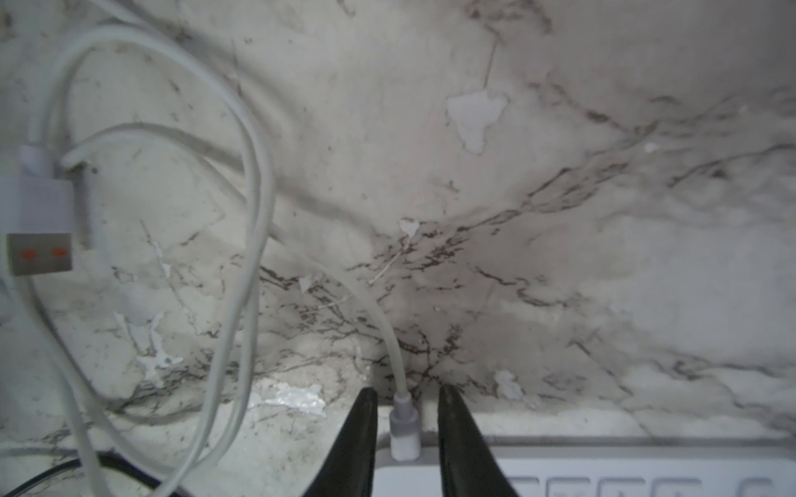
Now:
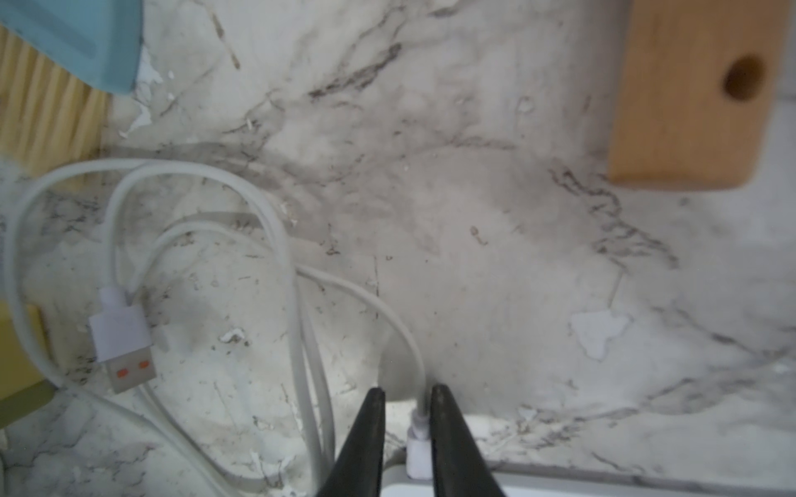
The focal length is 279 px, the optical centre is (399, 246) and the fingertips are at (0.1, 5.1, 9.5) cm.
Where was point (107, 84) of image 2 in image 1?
out of view
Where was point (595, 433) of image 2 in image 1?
[479, 243]
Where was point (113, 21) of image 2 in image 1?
out of view
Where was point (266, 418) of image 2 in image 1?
[127, 267]
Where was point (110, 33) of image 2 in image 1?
out of view
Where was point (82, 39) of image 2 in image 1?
out of view
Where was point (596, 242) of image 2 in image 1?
[468, 5]
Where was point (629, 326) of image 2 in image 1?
[506, 108]
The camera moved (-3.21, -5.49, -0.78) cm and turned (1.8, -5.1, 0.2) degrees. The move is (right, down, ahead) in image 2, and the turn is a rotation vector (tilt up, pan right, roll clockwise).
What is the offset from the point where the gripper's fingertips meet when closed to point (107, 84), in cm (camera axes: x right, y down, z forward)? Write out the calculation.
In image 1: out of view, so can't triangulate
Depth by eye ≈ 8.8 cm
Right of the camera ≈ -9.3 cm
Down from the camera ≈ -4.8 cm
From the fingertips = (right, down, depth) − fingertips = (-9.3, -4.8, 8.8) − (0.1, 5.1, 9.5) = (-9.4, -9.9, -0.7) cm
Would closing now pinch that exact spot? no
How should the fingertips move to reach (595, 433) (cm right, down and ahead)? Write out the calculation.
In image 1: (479, 243)
Lens distortion: small
Without the rotation = (479, 243) rotated by (-1.8, 5.1, -0.2) degrees = (507, 251)
Parallax in y = 251 − 433 = -182 px
Pixels from centre = 251 − 246 = 5 px
Depth = (focal length × move down − pixels from centre × move ahead) / parallax = (279 × (-5.49) − 5 × (-0.78)) / (-182) = (-1531.71 − (-3.9)) / (-182) = -1527.81 / (-182) = 8.4 cm
Right of the camera ≈ 5.9 cm
Down from the camera ≈ 5.3 cm
From the fingertips = (right, down, depth) − fingertips = (5.9, 5.3, 8.4) − (0.1, 5.1, 9.5) = (5.8, 0.2, -1.1) cm
Would closing now pinch that exact spot? no
